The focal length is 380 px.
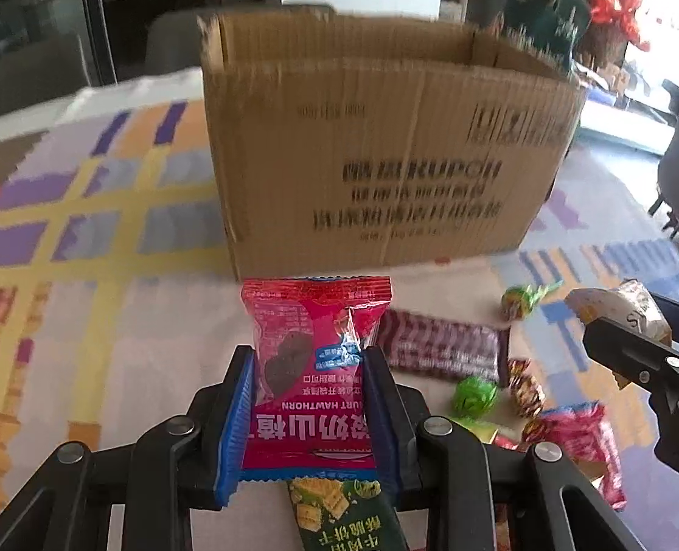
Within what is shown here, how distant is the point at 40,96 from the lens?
1.794 ft

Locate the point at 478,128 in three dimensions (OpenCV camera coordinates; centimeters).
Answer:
(7.8, -8.0, 18.5)

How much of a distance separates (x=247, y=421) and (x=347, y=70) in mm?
143

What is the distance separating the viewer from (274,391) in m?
0.103

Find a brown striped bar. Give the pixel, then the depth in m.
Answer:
(440, 356), 0.216 m

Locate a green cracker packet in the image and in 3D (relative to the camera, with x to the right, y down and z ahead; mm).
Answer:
(348,528), at (7, 118, 146)

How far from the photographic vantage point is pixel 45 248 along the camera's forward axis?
0.256m

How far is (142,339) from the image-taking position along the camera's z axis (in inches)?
8.40

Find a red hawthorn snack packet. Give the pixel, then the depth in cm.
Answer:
(312, 365), 10.7 cm

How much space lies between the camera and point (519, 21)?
0.301 m

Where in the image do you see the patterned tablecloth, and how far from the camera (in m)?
(7, 334), 0.196 m

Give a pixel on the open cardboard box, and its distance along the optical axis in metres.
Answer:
(390,169), 0.197 metres

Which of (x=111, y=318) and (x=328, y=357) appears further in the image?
(x=111, y=318)

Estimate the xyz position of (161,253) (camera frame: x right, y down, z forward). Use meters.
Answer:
(-0.136, -0.016, 0.263)

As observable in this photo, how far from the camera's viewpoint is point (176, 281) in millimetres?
246

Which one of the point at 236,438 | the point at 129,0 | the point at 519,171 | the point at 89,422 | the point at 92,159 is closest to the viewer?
the point at 236,438

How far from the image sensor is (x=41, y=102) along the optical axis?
0.554 m

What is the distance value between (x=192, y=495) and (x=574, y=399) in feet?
0.786

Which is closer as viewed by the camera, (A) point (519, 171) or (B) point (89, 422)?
(B) point (89, 422)

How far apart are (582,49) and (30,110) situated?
2.953 metres

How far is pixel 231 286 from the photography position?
248mm

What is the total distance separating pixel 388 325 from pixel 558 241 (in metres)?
0.200
